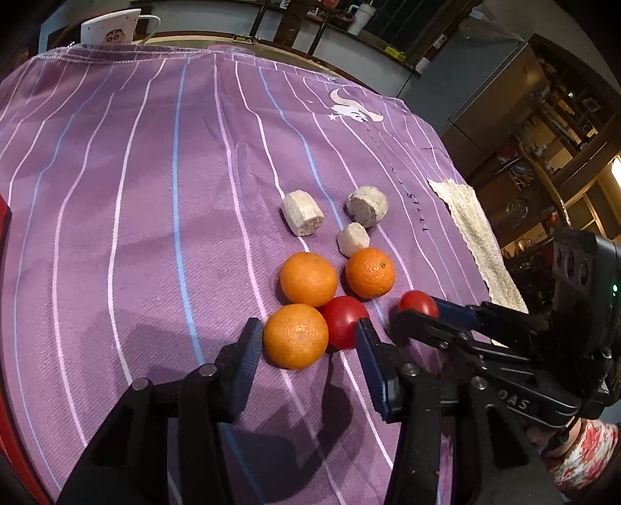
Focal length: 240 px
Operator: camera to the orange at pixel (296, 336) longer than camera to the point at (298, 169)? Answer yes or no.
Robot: no
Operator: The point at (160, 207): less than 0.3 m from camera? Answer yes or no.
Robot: yes
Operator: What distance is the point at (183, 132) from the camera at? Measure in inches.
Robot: approximately 6.6 in
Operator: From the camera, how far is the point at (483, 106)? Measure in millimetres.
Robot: approximately 888 mm
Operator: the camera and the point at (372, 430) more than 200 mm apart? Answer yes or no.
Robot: no
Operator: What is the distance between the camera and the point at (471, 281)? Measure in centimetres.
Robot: approximately 26.0 cm
